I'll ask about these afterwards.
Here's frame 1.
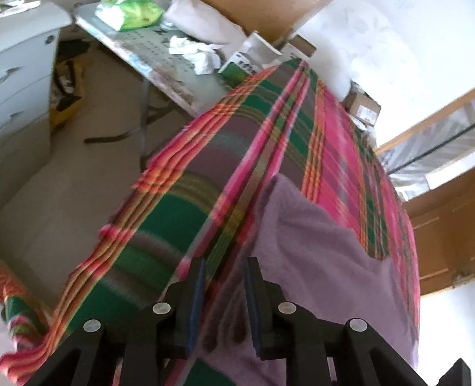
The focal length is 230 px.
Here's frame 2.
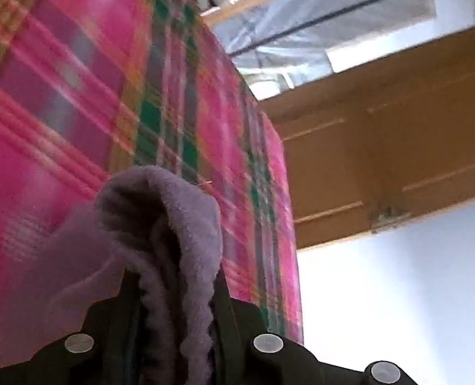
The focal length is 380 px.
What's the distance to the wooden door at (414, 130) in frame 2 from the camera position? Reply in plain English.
From the look of it, the wooden door at (414, 130) in frame 2 is 1.733 m from the camera.
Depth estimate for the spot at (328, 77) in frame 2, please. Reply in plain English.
Along the camera's viewing axis, the spot at (328, 77) in frame 2 is 2.201 m out.
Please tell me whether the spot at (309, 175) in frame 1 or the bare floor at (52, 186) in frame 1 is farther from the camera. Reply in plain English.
When the spot at (309, 175) in frame 1 and the bare floor at (52, 186) in frame 1 are compared by camera distance, the farther is the bare floor at (52, 186) in frame 1.
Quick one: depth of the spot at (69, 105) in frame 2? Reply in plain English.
The camera's distance to the spot at (69, 105) in frame 2 comes out to 0.268 m.
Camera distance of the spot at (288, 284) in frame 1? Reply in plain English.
Looking through the camera, the spot at (288, 284) in frame 1 is about 0.150 m away.
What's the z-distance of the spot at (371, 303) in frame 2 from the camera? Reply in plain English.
The spot at (371, 303) in frame 2 has a depth from the camera of 1.698 m.
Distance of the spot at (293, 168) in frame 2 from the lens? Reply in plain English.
The spot at (293, 168) in frame 2 lies at roughly 1.975 m from the camera.
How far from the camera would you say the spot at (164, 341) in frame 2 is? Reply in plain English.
The spot at (164, 341) in frame 2 appears at a camera distance of 0.091 m.
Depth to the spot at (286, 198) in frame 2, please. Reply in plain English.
The camera depth at the spot at (286, 198) in frame 2 is 0.813 m.
